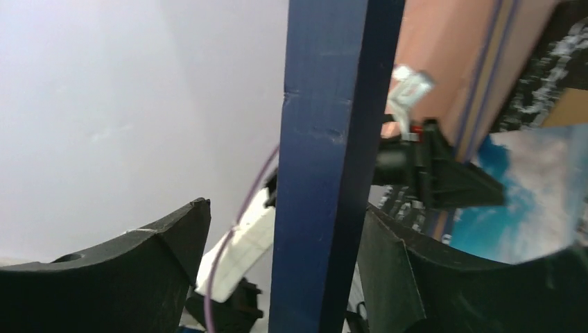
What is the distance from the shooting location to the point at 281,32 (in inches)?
25.84

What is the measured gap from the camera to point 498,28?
0.53 m

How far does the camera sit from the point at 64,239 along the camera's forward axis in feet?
2.40

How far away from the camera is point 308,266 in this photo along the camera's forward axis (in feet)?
0.32

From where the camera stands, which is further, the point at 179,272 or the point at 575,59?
the point at 575,59

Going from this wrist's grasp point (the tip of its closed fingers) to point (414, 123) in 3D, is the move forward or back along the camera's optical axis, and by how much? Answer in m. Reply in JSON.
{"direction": "forward", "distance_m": 0.203}

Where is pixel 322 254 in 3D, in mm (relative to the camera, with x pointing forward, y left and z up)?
(93, -9, -26)

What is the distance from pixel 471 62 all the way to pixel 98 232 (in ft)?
2.94

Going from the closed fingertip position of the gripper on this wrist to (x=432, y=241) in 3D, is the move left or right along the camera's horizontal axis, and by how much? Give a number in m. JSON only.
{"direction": "right", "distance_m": 0.049}

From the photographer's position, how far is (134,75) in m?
0.63

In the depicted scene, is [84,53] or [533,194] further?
[84,53]

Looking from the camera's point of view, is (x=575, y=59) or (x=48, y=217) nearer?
(x=575, y=59)

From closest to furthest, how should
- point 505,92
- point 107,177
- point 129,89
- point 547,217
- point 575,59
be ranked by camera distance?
1. point 547,217
2. point 575,59
3. point 505,92
4. point 129,89
5. point 107,177

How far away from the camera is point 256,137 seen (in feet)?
2.36

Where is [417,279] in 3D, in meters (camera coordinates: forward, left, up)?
(0.073, -0.030, -0.027)

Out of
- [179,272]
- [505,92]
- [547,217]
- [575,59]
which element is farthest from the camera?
[505,92]

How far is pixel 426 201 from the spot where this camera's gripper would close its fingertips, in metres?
0.25

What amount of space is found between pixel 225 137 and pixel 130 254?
64.5cm

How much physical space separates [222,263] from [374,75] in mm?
399

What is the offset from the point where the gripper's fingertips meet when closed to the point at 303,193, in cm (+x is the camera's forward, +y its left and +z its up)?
(-5.8, -1.1, 1.0)

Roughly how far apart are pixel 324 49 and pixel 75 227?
0.86 m

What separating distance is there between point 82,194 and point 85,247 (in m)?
0.14

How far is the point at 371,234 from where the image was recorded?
114mm

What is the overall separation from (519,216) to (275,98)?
524 mm

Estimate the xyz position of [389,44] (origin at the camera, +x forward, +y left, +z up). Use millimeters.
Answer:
(75, -24, 32)

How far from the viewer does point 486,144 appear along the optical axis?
0.59m

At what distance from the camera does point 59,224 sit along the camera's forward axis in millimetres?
719
